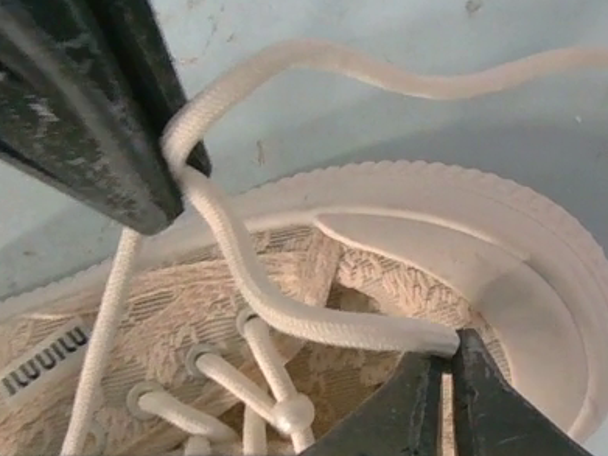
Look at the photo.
The point at x=64, y=41 is how far from the camera?
=> 3.9 in
Which one is more distant from the lens: the point at x=369, y=108 or the point at x=165, y=293?
=> the point at x=369, y=108
Quick one: depth of the point at x=209, y=42?
=> 8.5 in
Quick one: depth of the point at x=456, y=336?
=> 5.2 in
Compare the depth of the point at x=531, y=226 and the point at x=279, y=185; which is closer to the camera?
=> the point at x=531, y=226
what's the real distance the point at x=165, y=293 to the point at x=369, y=108
=> 3.2 in
I'm wondering how far the point at x=279, y=185 is from the point at x=531, y=226.
=> 2.7 in
